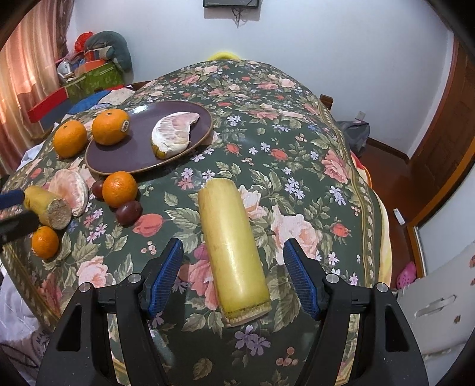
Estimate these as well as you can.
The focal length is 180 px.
- the yellow cylinder at pixel (236, 267) real width (cm): 3.2
- the large orange at pixel (119, 188) → the dark plate at pixel (132, 156) length (cm): 8.5
- less depth (the large orange at pixel (119, 188) vs the dark plate): large orange
